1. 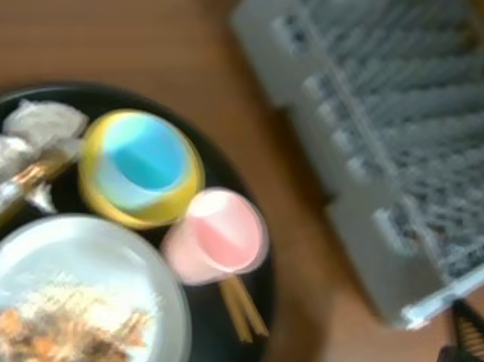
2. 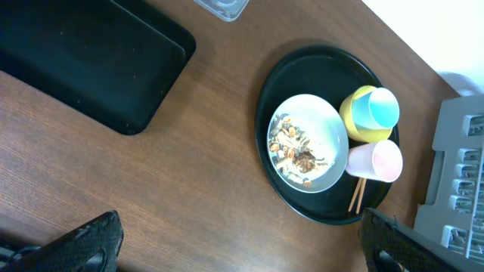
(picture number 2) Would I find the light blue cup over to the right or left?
Right.
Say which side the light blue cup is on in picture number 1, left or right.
Left.
